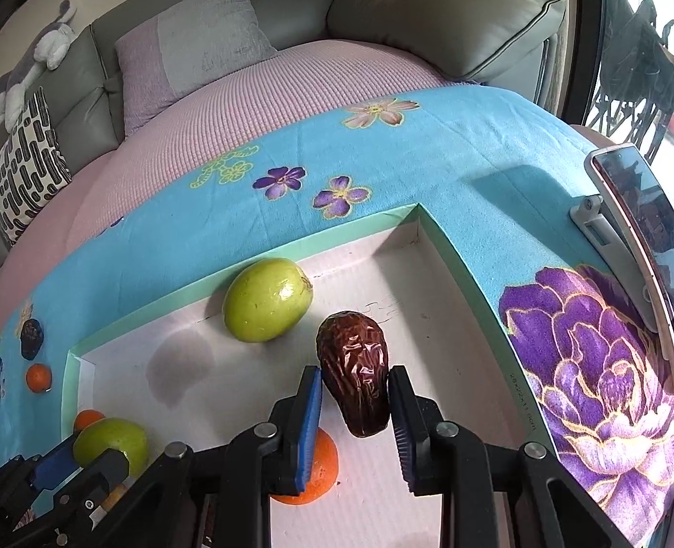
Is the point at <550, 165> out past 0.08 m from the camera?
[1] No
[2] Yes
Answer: [2]
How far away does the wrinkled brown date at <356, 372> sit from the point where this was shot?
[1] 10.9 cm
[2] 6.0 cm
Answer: [1]
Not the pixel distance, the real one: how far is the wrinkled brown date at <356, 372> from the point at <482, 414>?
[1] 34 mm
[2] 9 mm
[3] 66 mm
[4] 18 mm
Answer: [3]
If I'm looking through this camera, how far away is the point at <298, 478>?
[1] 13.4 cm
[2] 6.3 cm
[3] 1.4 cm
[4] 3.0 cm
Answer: [2]
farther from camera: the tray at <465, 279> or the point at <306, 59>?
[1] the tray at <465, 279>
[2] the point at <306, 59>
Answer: [2]
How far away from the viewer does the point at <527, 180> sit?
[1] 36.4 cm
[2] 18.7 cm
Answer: [2]
